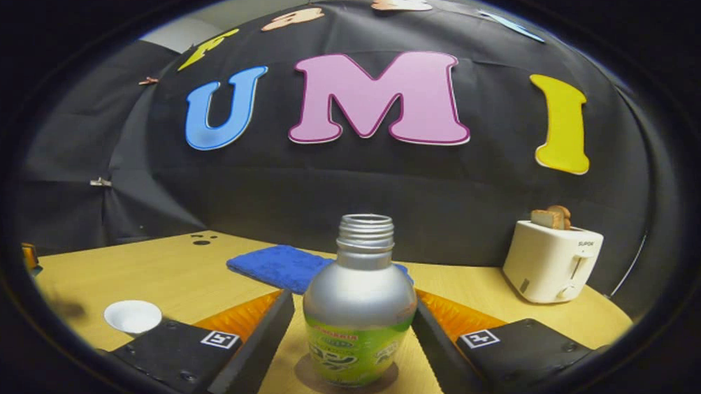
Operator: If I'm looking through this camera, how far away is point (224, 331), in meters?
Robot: 0.07 meters or so.
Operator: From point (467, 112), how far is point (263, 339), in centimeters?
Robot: The distance is about 49 centimeters.
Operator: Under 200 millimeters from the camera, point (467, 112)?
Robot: no
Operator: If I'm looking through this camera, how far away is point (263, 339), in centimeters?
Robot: Maybe 7 centimeters.
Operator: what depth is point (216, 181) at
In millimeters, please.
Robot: Somewhere near 509 millimeters.
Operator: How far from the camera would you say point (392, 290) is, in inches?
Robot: I'd estimate 4 inches.
